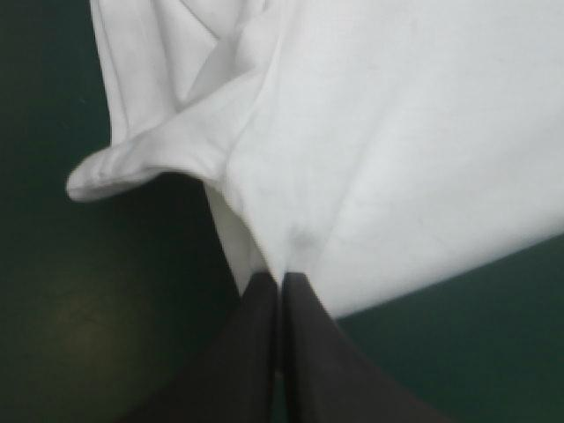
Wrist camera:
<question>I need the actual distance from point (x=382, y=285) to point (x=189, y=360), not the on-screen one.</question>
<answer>8.7 cm</answer>
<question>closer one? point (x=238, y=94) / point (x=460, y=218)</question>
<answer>point (x=238, y=94)</answer>
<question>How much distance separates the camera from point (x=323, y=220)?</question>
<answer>17.2 cm</answer>
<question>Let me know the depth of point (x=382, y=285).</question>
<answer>18.1 cm</answer>
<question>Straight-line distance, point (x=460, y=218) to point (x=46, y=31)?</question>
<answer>19.4 cm</answer>
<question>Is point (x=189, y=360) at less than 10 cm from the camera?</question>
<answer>no</answer>
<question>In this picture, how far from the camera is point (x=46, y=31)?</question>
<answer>18.9 cm</answer>
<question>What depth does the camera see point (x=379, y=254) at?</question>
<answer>18.0 cm</answer>
